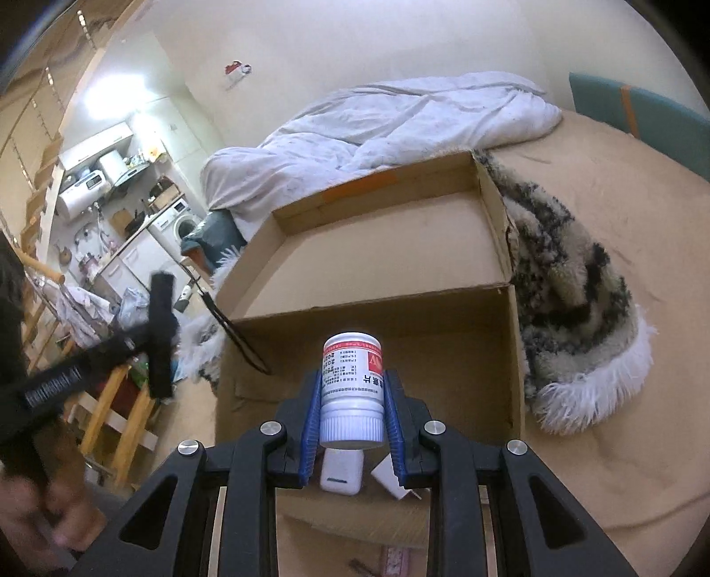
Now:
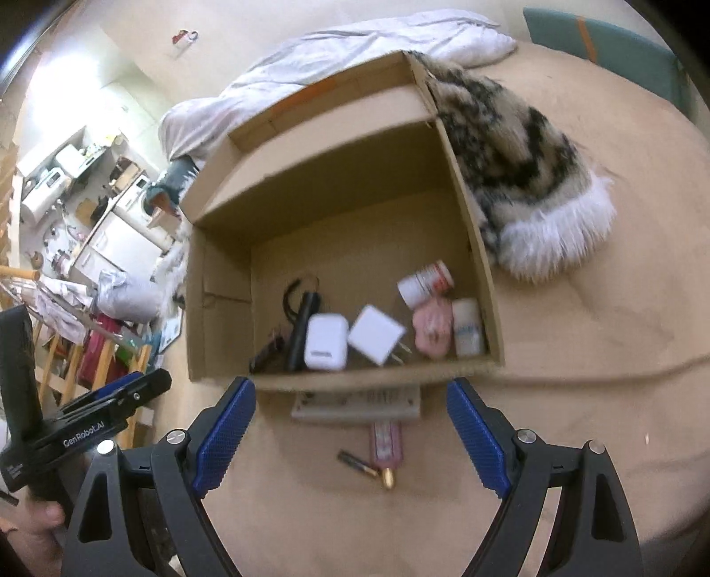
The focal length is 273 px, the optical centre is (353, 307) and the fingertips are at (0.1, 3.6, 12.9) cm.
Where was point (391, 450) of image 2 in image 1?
[399, 569]
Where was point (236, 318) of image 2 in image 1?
[262, 419]
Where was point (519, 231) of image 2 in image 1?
[559, 391]
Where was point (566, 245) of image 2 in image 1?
[599, 408]
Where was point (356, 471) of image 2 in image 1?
out of view
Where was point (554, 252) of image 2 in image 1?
[586, 417]
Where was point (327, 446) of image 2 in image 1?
[340, 553]
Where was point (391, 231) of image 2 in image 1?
[432, 367]
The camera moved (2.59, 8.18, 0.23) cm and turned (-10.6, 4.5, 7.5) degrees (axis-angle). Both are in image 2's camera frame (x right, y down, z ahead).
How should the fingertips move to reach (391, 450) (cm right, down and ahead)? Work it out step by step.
Same point in image 1: (399, 569)
Lens distortion: too large to triangulate
Estimated depth ≈ 20.6 cm
Right of the camera ≈ 3.2 cm
Down from the camera ≈ 12.0 cm
Offset = (right, down, depth) - fingertips = (3.2, 12.0, 20.6) - (0.1, 3.6, 12.9) = (3.1, 8.4, 7.7) cm
Between the fingers? no
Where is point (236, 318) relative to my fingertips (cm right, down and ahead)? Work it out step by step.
Same point in image 1: (262, 419)
Lens distortion: too large to triangulate
Estimated depth ≈ 31.7 cm
Right of the camera ≈ -14.5 cm
Down from the camera ≈ 1.3 cm
Offset = (right, down, depth) - fingertips = (-14.5, 1.3, 31.7) - (0.1, 3.6, 12.9) = (-14.6, -2.3, 18.8) cm
Between the fingers? no
